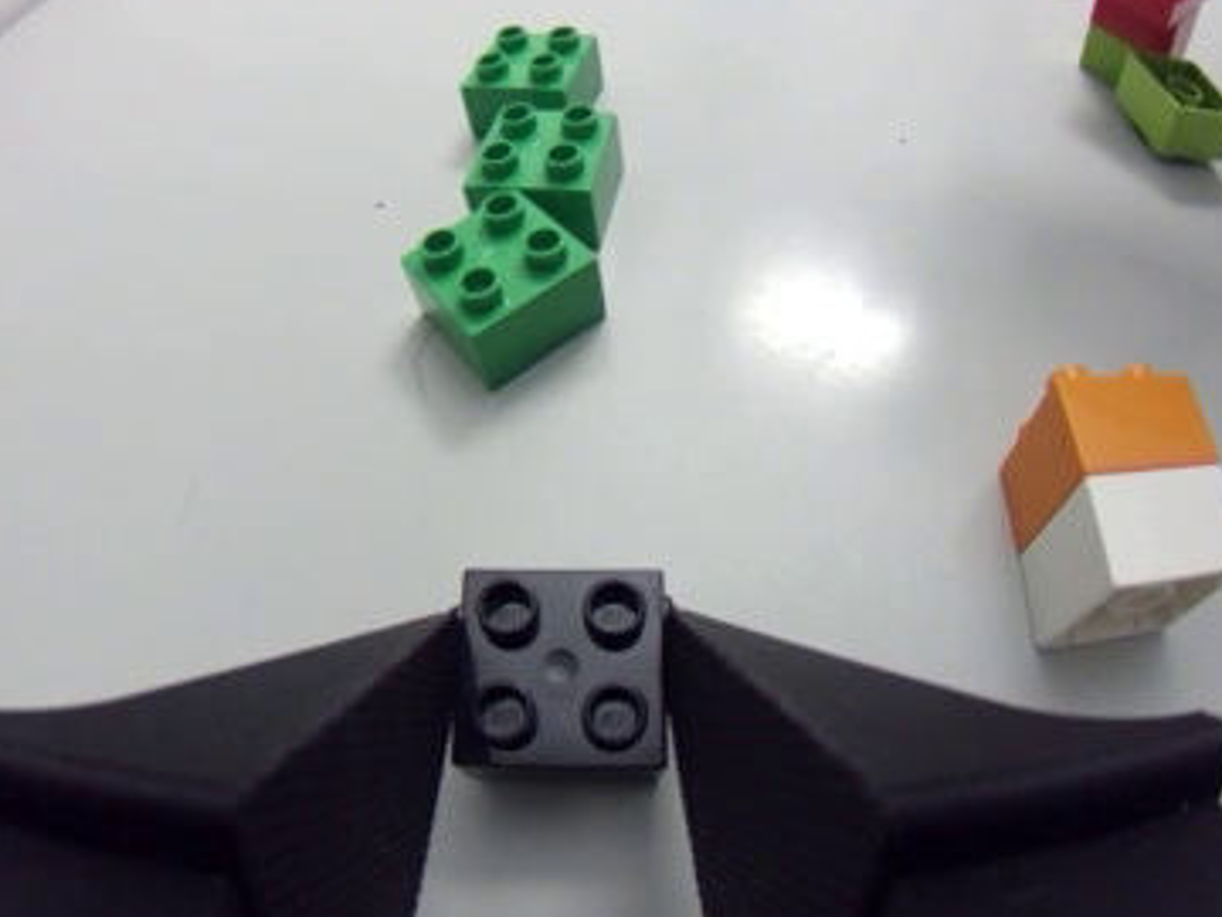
Side to side, the width of the green brick @ x=504, y=276 is about 3.3 centimeters.
The segment joining the orange-and-white brick @ x=1121, y=514 and the green brick @ x=504, y=276 has a length of 12.3 centimeters.
In this photo, of the green brick @ x=504, y=276 and the orange-and-white brick @ x=1121, y=514, the more distant one is the green brick.
